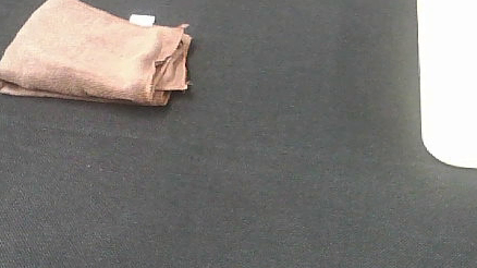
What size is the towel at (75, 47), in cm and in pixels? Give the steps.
True size: about 16.6 cm
Opposite edges: (11, 43), (186, 56)
Apparent size = sqrt((186 - 11)^2 + (56 - 43)^2) = 175 px
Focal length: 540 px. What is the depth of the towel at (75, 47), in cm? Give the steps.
Depth = focal length * true size / apparent size = 540 * 16.6 / 175 = 51.2 cm
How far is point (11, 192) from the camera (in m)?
0.451
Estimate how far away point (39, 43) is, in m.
0.532
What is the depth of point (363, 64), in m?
0.574
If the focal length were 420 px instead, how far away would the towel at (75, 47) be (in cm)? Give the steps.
Depth = focal length * true size / apparent size = 420 * 16.6 / 175 = 39.8 cm
